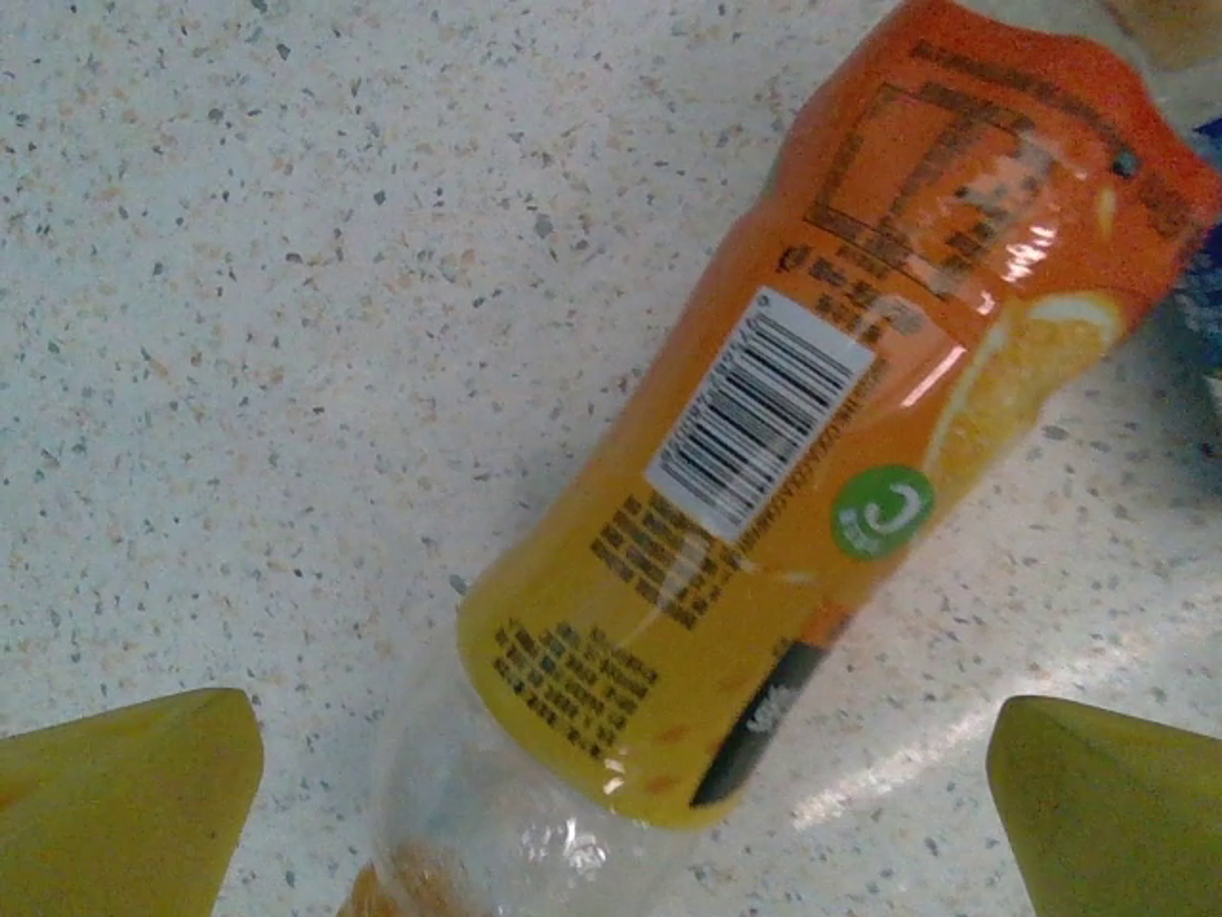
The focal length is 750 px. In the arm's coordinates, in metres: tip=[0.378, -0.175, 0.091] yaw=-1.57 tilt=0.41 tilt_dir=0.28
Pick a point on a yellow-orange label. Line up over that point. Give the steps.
Yellow-orange label: pixel (982, 205)
Spot straight below the gripper: (634, 683)
Error right in the picture ≈ 0.045 m
Error up in the picture ≈ 0.066 m
Picture right, in the arm's axes = (cos(yaw), sin(yaw)) = (cos(-1.57), sin(-1.57)) = (0.001, -1.000)
Picture up, in the arm's axes = (-sin(yaw), cos(yaw)) = (1.000, 0.001)
Move = error right · picture right + error up · picture up = 0.045 · (0.001, -1.000) + 0.066 · (1.000, 0.001) = (0.066, -0.045) m
Target = tip + move = (0.378, -0.175) + (0.066, -0.045) = (0.444, -0.220) m
Length of the move = √(0.066² + (-0.045)²) = 0.080 m
Lined up to begin with (within 0.02 m)? 0.080 ≥ 0.02, so no
